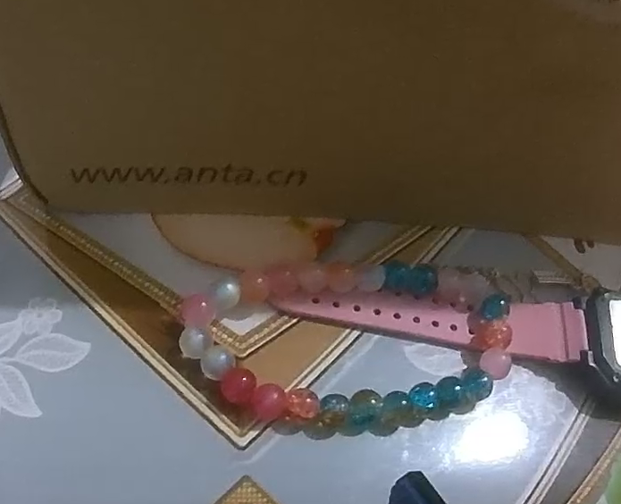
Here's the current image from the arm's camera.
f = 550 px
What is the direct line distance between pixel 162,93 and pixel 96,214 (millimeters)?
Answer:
61 mm.
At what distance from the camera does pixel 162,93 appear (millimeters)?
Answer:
144 mm.
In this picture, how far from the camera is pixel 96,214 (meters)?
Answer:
0.183 m.
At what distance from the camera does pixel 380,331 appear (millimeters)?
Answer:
172 mm.
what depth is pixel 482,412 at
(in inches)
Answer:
6.4 in.
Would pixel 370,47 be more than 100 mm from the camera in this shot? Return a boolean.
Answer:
True
